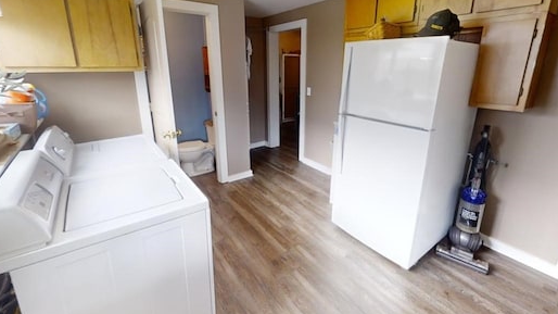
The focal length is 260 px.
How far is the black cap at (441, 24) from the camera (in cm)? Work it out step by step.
Edge pixels: (418, 31), (459, 31)
Physical span ~ 25.7 cm
Span in the image = 459 - 418 = 41 px
Depth = focal length * physical span / span in the image = 260 * 25.7 / 41 = 163.0 cm
